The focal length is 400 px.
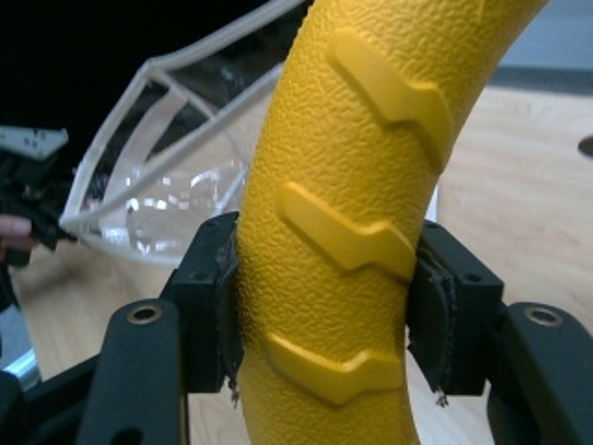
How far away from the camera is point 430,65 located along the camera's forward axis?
2.71 inches

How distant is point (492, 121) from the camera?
0.458 m

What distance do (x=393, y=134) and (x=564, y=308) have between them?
10.85 inches

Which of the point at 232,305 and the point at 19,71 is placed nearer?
the point at 232,305

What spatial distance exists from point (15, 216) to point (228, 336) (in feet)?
1.352

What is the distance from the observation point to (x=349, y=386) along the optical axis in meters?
0.077

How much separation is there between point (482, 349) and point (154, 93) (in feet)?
1.325

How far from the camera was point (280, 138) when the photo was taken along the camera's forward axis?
77 millimetres

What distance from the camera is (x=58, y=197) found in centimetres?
41.1

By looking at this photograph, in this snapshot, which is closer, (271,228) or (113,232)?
(271,228)

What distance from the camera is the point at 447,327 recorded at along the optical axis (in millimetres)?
74

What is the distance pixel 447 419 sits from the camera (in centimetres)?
24.7

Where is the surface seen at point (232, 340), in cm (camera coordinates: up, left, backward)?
(-2.4, 1.3, -8.2)

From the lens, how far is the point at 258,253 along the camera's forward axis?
0.263ft

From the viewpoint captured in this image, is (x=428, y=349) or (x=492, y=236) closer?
(x=428, y=349)

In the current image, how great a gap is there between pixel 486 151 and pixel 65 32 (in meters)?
1.196

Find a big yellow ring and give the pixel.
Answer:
(351, 203)

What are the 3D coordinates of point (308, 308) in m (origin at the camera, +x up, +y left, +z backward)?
(-0.016, -0.002, -0.076)
